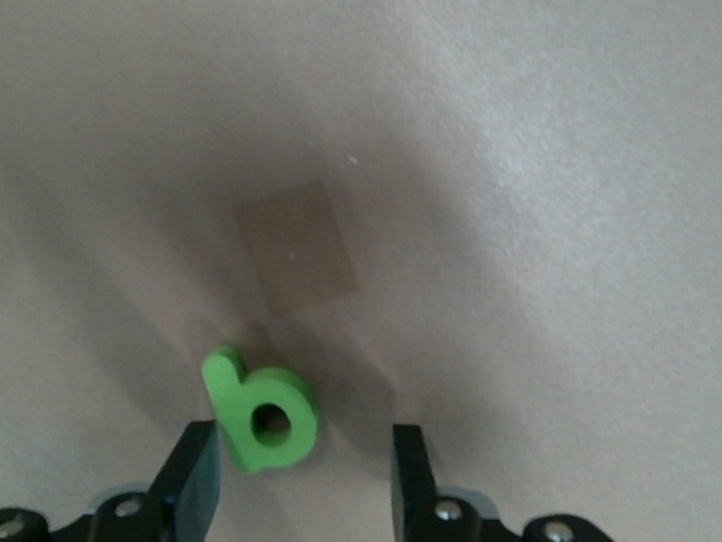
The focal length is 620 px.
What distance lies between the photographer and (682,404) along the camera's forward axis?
0.533 ft

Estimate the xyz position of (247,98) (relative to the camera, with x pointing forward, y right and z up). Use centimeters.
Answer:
(14.9, -2.8, 4.3)

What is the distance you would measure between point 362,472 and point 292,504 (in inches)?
0.85

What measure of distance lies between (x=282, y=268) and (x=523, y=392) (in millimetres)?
70

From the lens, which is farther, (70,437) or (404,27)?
(70,437)

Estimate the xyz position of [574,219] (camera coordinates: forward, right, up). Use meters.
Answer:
(0.153, 0.053, 0.013)

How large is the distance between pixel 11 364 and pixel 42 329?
0.014 metres

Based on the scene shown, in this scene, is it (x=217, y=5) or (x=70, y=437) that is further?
(x=70, y=437)

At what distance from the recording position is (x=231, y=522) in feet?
0.567

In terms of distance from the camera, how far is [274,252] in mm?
157

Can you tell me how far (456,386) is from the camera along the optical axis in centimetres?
16.3

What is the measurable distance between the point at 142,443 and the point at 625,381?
0.423 ft

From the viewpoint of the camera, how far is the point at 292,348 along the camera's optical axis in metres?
0.162

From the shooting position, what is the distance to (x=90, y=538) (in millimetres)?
110

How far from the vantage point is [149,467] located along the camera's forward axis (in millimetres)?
170

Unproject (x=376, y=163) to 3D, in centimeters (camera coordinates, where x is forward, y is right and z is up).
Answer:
(15.1, 0.4, 2.7)

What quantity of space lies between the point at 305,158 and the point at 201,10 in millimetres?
43

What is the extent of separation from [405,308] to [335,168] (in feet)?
0.130

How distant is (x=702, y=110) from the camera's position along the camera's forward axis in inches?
5.78

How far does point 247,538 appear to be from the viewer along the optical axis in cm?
17.4
